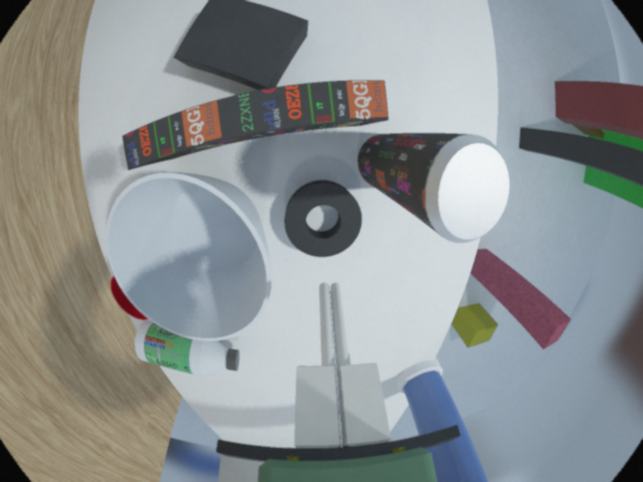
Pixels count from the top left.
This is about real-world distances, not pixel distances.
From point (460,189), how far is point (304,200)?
13.6 centimeters
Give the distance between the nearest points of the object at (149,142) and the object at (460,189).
1.3 centimeters
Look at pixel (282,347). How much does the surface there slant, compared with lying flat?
0°
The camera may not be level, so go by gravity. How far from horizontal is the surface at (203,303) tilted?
77°
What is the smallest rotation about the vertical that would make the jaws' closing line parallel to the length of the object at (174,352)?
8°
